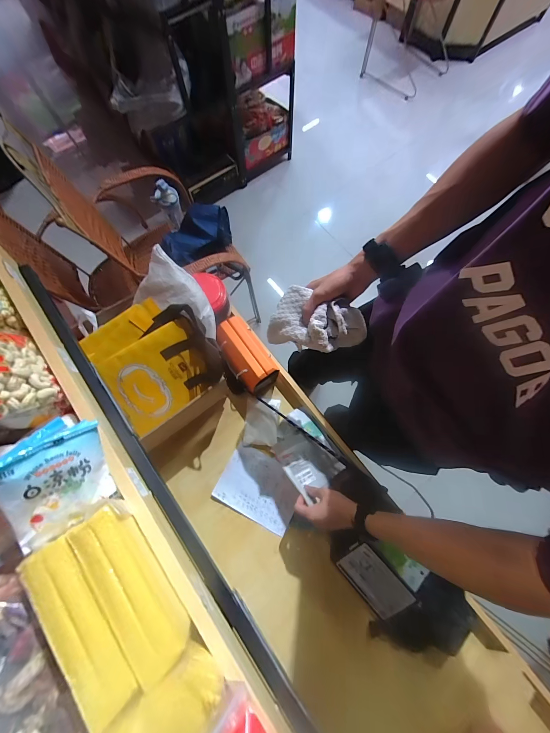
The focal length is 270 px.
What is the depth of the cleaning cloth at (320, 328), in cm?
51.8
